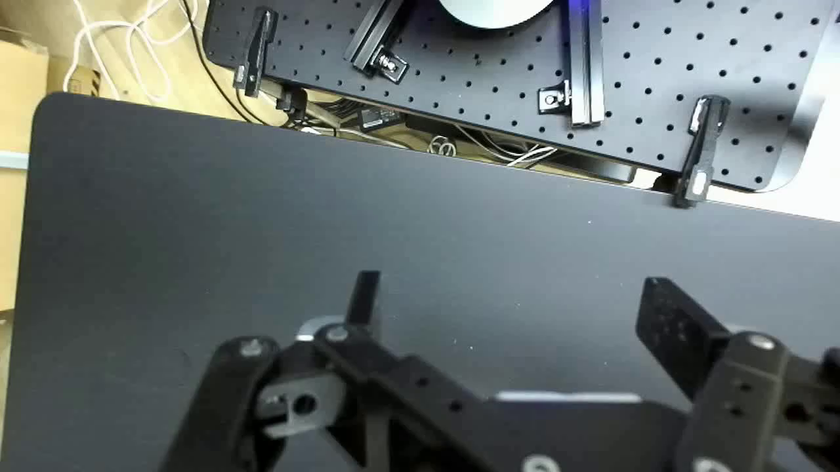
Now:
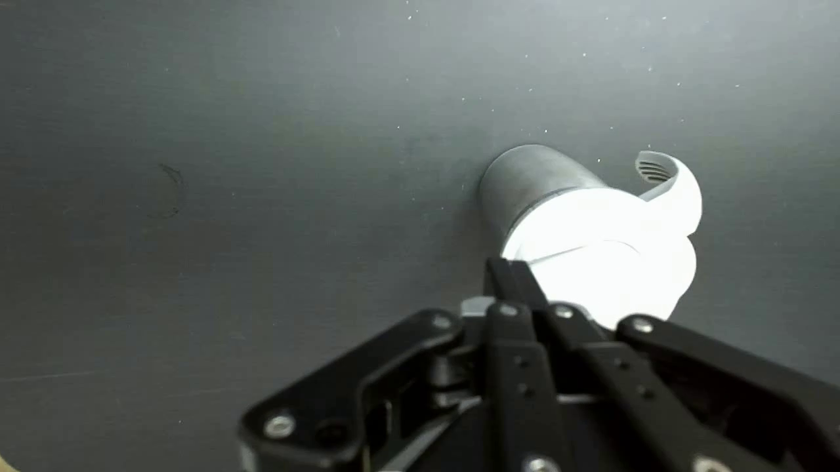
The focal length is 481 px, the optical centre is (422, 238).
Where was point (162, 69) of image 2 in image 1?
[203, 292]
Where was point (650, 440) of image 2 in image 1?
on the gripper
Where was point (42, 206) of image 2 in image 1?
[95, 345]
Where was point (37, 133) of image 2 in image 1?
[111, 299]
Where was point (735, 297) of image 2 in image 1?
out of view
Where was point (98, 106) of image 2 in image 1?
[155, 298]
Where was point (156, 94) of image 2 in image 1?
[194, 305]
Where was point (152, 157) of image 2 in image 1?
[176, 343]
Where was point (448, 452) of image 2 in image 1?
on the gripper
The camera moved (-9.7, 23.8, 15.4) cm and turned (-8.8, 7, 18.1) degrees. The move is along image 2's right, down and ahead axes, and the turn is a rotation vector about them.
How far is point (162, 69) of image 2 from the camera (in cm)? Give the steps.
In image 1: (203, 292)
Lens distortion: small
Without the rotation = (203, 292) rotated by (8.8, -7, -18.1) degrees = (151, 298)
Disparity in y = 298 − 69 = 229 px
Pixels from centre = 298 − 238 = 60 px
Depth = (focal length × move down − pixels from centre × move ahead) ÷ disparity = (481 × 23.8 − 60 × 15.4) ÷ 229 = (11447.8 − 924) ÷ 229 = 10523.8 ÷ 229 = 46.0 cm
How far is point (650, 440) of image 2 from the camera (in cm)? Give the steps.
In image 1: it moves with the camera, so can't triangulate
Estimated depth ≈ 7.7 cm
